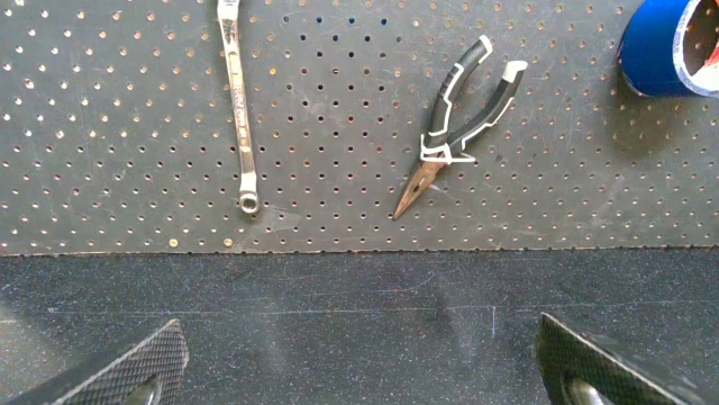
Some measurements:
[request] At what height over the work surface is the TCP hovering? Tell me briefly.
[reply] The drop is 148 millimeters.
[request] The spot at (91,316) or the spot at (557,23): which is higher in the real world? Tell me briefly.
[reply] It's the spot at (557,23).
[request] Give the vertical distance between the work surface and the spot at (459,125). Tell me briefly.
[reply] It's 124 millimeters up.
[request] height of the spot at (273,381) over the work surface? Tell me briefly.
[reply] It's 0 millimeters up.
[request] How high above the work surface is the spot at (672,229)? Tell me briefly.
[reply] It's 23 millimeters up.
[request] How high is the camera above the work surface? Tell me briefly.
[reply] The camera is at 229 millimeters.
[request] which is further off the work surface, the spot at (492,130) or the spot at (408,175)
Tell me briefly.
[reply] The spot at (492,130) is higher.
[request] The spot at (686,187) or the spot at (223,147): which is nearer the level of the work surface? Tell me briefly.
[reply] The spot at (686,187) is lower.
